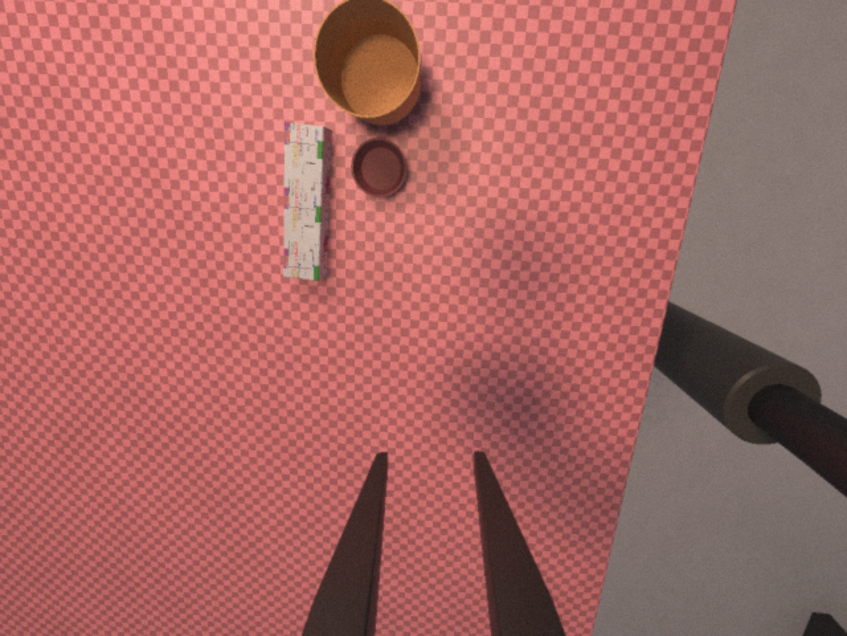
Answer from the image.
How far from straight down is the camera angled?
17 deg.
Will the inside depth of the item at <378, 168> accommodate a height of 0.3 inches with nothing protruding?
Yes.
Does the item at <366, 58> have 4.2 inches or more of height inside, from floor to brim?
No.
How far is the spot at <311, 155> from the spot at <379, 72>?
3.6 inches.
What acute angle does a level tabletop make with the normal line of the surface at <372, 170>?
90 deg.
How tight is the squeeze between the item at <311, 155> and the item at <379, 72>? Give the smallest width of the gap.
0.9 inches.
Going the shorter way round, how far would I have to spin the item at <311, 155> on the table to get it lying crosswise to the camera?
84 deg.
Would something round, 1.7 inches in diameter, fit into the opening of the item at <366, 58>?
Yes.
